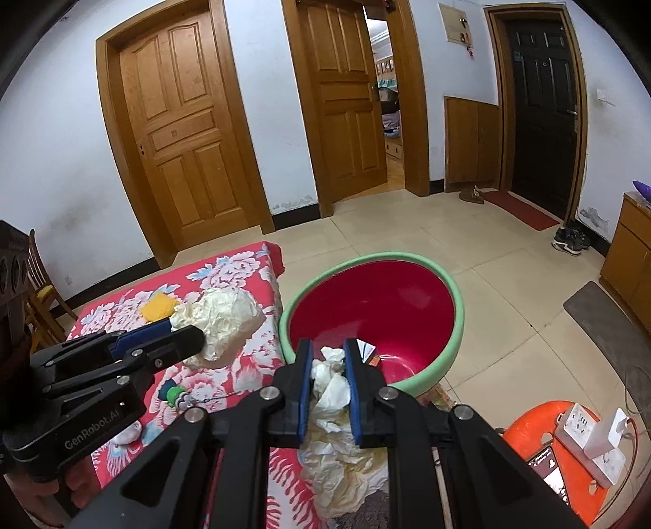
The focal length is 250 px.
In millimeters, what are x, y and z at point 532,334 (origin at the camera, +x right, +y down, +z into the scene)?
(858, 211, 756)

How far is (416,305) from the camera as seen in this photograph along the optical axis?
1.326 ft

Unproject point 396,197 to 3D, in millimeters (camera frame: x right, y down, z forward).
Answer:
(599, -732, 1977)

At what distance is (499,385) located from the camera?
2.122 feet

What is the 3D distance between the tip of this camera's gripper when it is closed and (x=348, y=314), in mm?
335

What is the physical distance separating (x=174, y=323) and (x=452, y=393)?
815mm

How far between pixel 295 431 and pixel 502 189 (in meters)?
2.81

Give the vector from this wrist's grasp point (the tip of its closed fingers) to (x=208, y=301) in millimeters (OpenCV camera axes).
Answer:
(-78, -25, 21)

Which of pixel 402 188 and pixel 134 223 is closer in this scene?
pixel 134 223

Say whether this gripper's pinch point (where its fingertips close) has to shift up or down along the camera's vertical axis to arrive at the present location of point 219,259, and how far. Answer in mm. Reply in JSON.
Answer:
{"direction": "up", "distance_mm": 84}

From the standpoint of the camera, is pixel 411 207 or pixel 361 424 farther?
pixel 411 207

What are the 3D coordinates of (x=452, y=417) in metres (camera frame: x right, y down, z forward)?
(0.040, 0.043, 0.064)

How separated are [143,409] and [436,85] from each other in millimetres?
2266

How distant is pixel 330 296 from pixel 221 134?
5.439 ft

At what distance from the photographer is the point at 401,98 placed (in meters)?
1.56

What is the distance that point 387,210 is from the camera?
5.920ft

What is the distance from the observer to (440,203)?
71.09 inches

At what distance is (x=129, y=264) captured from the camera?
5.107 ft

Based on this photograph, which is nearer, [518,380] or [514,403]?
[514,403]

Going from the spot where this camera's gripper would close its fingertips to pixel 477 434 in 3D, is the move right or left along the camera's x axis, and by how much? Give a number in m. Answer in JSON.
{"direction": "right", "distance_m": 0.044}

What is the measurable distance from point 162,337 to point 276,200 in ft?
5.53

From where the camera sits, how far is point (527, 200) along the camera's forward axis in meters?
1.74

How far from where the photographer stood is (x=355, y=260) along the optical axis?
0.41 meters

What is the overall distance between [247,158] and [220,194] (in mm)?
419

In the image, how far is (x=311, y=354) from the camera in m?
0.11

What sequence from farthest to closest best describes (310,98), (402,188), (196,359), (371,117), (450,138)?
(402,188)
(371,117)
(450,138)
(310,98)
(196,359)

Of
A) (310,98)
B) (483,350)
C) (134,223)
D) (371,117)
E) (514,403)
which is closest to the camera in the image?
(514,403)
